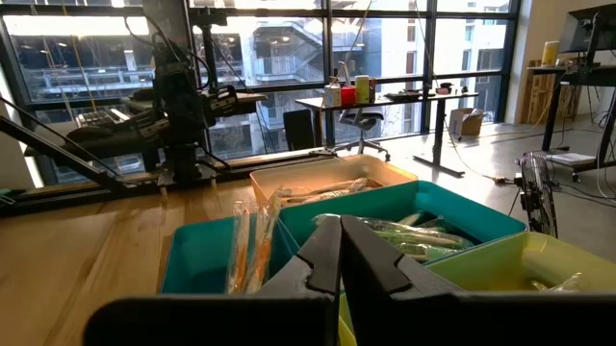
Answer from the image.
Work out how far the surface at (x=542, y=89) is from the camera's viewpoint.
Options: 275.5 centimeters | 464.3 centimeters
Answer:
464.3 centimeters
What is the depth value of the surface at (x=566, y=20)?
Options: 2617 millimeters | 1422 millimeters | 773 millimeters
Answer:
2617 millimeters
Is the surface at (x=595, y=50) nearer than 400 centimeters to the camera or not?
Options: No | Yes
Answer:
Yes
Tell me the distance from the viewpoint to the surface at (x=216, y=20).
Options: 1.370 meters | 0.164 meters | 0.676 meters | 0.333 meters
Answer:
1.370 meters
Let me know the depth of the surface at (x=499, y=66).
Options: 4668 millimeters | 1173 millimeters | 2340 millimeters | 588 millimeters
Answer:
4668 millimeters
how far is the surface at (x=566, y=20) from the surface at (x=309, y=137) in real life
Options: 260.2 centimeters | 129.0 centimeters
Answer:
260.2 centimeters
